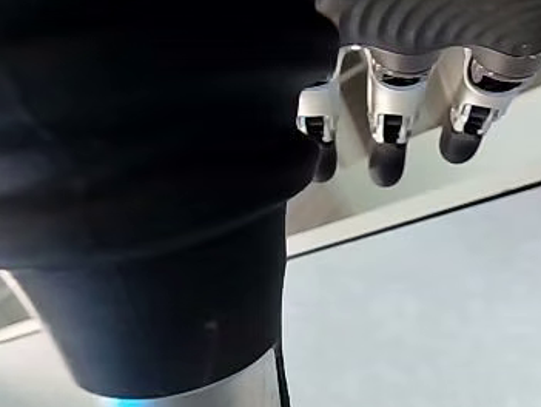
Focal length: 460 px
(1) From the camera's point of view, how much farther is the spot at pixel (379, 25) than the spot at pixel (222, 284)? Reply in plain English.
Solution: The depth gap between the spot at pixel (222, 284) and the farther spot at pixel (379, 25) is 3.5 cm.
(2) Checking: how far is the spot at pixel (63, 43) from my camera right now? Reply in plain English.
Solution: In this image, the depth of the spot at pixel (63, 43) is roughly 4.9 cm.
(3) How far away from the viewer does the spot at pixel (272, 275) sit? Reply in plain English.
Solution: The spot at pixel (272, 275) sits 6.7 cm from the camera.
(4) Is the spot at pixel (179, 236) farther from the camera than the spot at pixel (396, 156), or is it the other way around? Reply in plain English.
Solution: Of the spot at pixel (179, 236) and the spot at pixel (396, 156), the more distant from the viewpoint is the spot at pixel (396, 156).
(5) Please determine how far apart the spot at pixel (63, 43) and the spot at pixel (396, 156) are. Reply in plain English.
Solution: The direct distance between the spot at pixel (63, 43) and the spot at pixel (396, 156) works out to 15.3 cm.
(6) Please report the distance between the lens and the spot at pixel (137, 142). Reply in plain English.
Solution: The range from the camera to the spot at pixel (137, 142) is 5.4 cm.
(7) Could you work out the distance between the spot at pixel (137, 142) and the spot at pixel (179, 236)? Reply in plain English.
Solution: Between the spot at pixel (137, 142) and the spot at pixel (179, 236), the distance is 1.1 cm.
